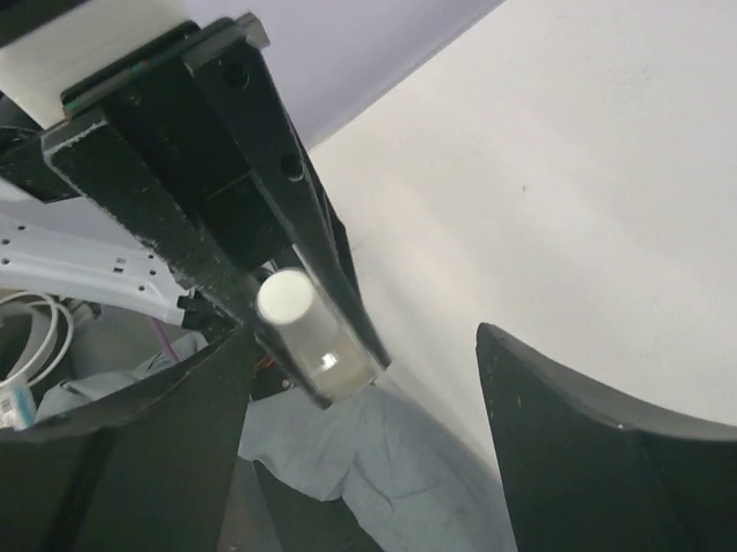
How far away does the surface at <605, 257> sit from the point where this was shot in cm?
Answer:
about 45.1 cm
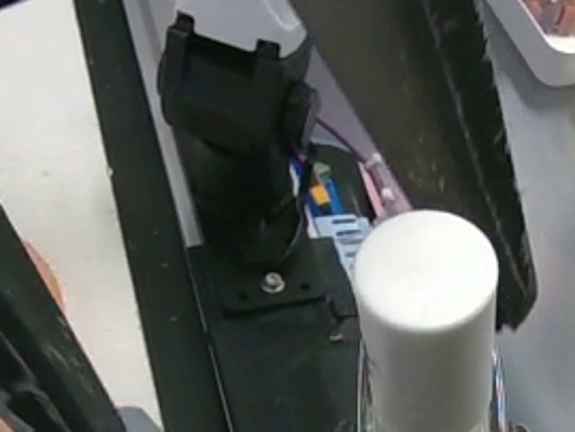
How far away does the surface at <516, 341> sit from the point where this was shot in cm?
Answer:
about 54.2 cm
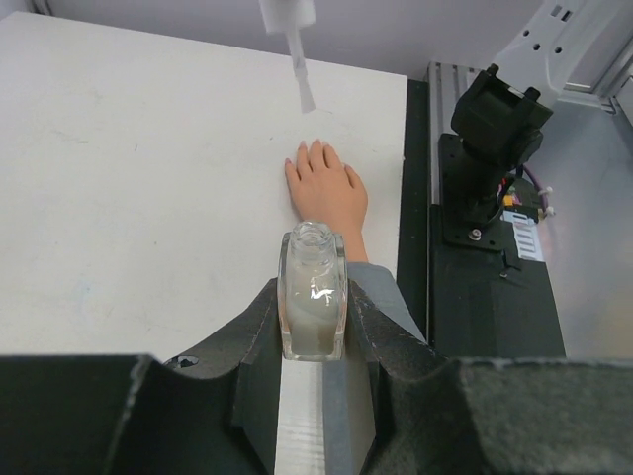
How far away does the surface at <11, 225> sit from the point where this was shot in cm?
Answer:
about 40.9 cm
